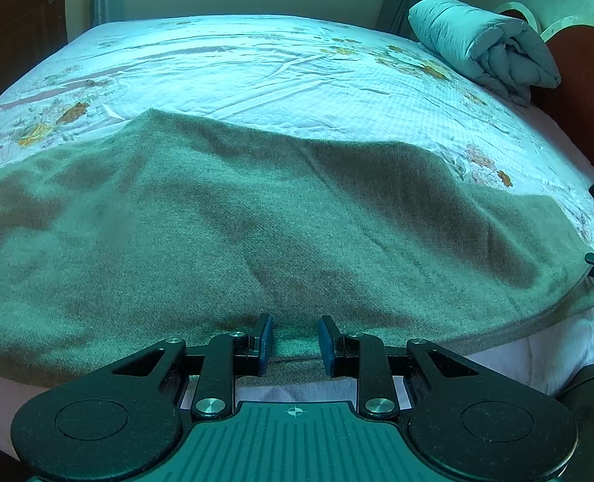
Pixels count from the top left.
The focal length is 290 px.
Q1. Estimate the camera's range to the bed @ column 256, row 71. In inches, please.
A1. 16.2

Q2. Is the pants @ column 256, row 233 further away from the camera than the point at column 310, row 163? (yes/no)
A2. no

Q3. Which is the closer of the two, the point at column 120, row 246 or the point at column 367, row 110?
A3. point at column 120, row 246

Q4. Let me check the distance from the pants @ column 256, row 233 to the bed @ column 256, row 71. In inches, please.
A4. 14.0

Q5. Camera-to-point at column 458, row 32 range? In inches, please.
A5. 26.9

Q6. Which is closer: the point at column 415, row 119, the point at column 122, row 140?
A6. point at column 122, row 140

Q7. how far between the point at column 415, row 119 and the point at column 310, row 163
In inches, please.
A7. 10.2

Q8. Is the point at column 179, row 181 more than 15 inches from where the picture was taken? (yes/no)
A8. no

